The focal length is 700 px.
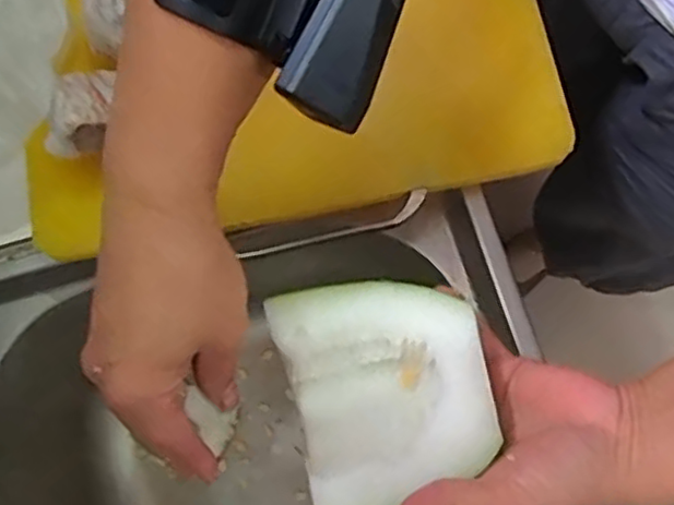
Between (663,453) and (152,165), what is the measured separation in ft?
0.793

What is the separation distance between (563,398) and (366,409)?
96 millimetres

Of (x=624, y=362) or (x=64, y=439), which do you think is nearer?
(x=64, y=439)

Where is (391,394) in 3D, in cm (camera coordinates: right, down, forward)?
(2.8, 7.2, 35.3)

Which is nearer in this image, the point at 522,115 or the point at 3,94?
the point at 3,94

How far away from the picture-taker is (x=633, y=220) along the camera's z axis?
2.279 feet

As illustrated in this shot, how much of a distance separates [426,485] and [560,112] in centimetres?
24.1

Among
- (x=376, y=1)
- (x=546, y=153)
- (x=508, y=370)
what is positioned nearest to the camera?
(x=376, y=1)

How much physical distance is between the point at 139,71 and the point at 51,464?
37.7cm

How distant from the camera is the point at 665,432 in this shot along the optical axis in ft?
0.973

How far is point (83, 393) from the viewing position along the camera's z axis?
546 mm

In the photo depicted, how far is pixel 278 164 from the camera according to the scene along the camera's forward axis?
42.0 centimetres

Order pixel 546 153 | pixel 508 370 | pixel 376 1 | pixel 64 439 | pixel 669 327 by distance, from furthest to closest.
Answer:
pixel 669 327 > pixel 64 439 > pixel 546 153 > pixel 508 370 > pixel 376 1

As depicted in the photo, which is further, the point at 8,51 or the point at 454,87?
the point at 454,87

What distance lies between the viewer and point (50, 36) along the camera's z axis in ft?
1.207

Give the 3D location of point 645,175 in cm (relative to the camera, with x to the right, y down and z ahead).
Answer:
(27.1, -6.8, 60.9)

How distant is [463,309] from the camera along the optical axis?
0.341 meters

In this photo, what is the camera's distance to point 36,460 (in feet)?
1.697

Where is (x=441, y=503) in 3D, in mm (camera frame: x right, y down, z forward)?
(43, 103, 283)

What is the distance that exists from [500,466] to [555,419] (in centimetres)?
4.4

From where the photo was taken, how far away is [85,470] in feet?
1.792

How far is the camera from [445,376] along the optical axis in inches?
12.91

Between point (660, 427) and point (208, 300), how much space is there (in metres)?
0.201
